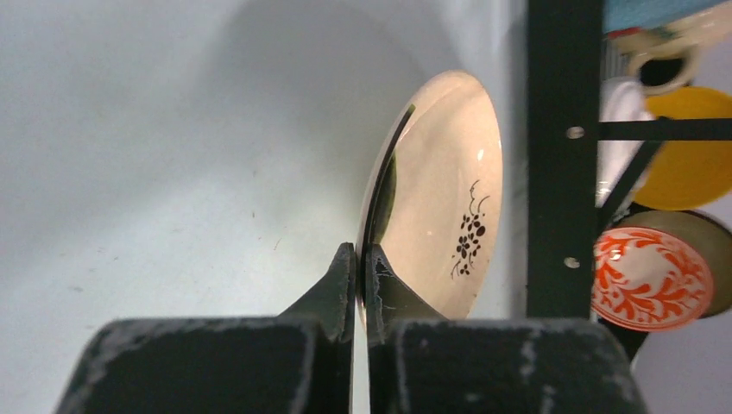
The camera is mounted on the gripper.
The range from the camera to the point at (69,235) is 12.6 centimeters.
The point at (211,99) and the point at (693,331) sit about 99.8 centimeters from each other.
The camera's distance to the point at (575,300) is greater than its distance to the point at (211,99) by 12.6 centimeters.
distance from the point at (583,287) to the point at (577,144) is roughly 10.5 centimeters
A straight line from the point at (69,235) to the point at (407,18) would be 19.3 centimeters long.
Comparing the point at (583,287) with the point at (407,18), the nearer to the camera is the point at (407,18).
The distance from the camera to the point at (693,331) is 75.7 centimeters.
